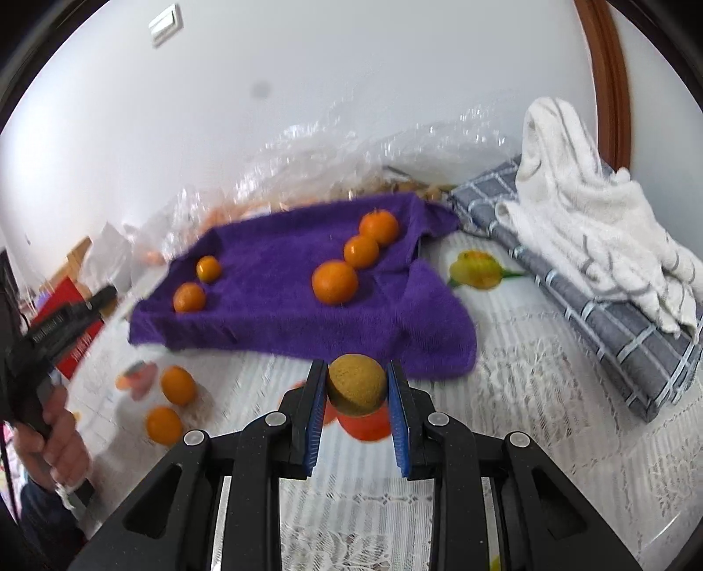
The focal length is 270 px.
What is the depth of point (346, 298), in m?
0.223
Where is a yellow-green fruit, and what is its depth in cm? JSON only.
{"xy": [357, 385], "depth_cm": 10.0}
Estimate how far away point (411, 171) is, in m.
0.332
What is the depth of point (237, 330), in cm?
20.6
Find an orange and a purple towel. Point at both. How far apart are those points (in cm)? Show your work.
Orange: at (335, 282), depth ≈ 21.9 cm
Purple towel: at (404, 316), depth ≈ 16.3 cm
Difference in the image plane ≈ 5.2 cm
Depth difference = 21.9 − 16.3 = 5.6 cm
Straight-line distance = √(difference in the image plane² + depth difference²) = √(5.2² + 5.6²) = 7.6 cm
